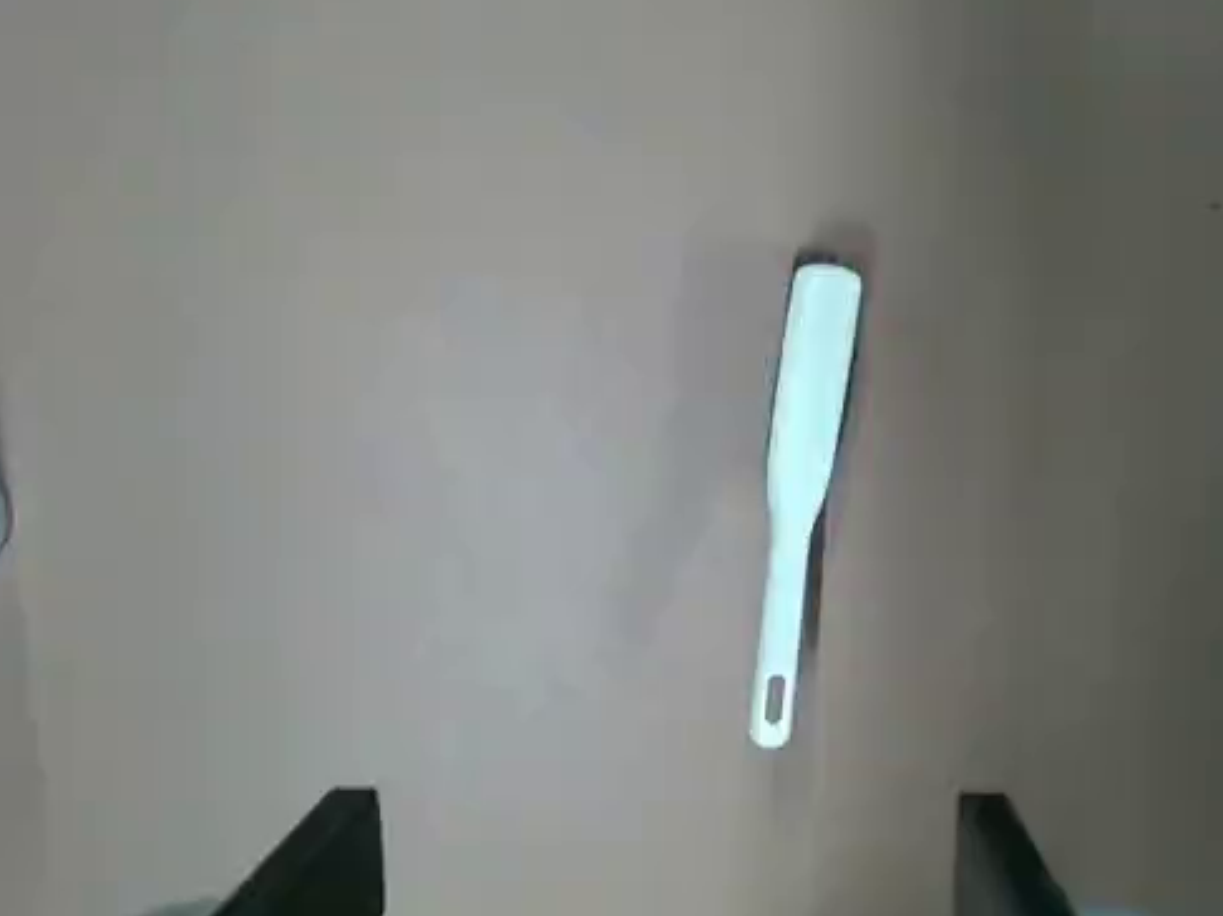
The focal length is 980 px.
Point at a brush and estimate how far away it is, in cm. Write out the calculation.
Pixel: (826, 290)
Edge pixels: (758, 742), (831, 262)
Size in pixels = sqrt((831 - 758)^2 + (742 - 262)^2) = 486 px
Physical size ≈ 27.3 cm
Distance from the camera = focal length * physical size / size in pixels = 980 * 27.3 / 486 = 55.0 cm
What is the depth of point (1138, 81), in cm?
56.5
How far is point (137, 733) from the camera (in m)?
0.65
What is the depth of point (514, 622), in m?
0.63
